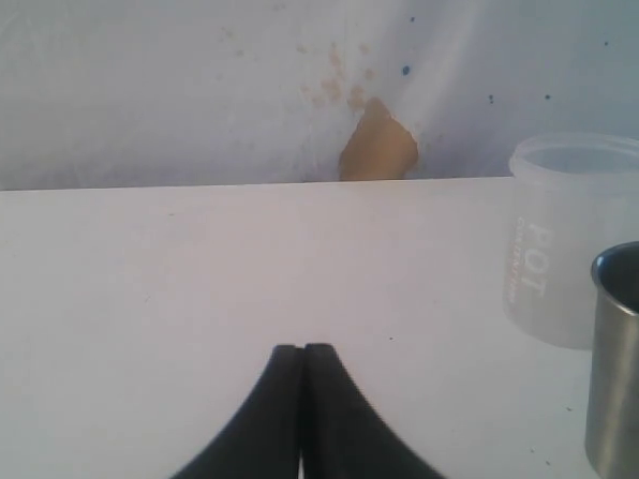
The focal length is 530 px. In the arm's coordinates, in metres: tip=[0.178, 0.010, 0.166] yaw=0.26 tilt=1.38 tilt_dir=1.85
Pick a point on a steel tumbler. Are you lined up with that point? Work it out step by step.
Steel tumbler: at (618, 370)
Where the gripper would land if lowered vertically: below the image
Error right in the image ≈ 0.153 m
Error up in the image ≈ 0.107 m
Image right, in the arm's axes = (cos(yaw), sin(yaw)) = (cos(0.26), sin(0.26)) = (0.966, 0.257)
Image up, in the arm's axes = (-sin(yaw), cos(yaw)) = (-0.257, 0.966)
Move = error right · image right + error up · image up = 0.153 · (0.966, 0.257) + 0.107 · (-0.257, 0.966) = (0.120, 0.143) m
Target = tip + move = (0.178, 0.010) + (0.120, 0.143) = (0.298, 0.153) m
Length of the move = √(0.120² + 0.143²) = 0.187 m
Lined up (within 0.02 m)? 0.187 ≥ 0.02, so no
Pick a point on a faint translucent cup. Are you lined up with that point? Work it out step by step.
Faint translucent cup: at (569, 240)
Where the gripper would land if lowered vertically: below the image
Error right in the image ≈ 0.180 m
Error up in the image ≈ 0.226 m
Image right, in the arm's axes = (cos(yaw), sin(yaw)) = (cos(0.26), sin(0.26)) = (0.966, 0.257)
Image up, in the arm's axes = (-sin(yaw), cos(yaw)) = (-0.257, 0.966)
Move = error right · image right + error up · image up = 0.180 · (0.966, 0.257) + 0.226 · (-0.257, 0.966) = (0.116, 0.265) m
Target = tip + move = (0.178, 0.010) + (0.116, 0.265) = (0.294, 0.275) m
Length of the move = √(0.116² + 0.265²) = 0.289 m
Lined up (within 0.02 m)? 0.289 ≥ 0.02, so no
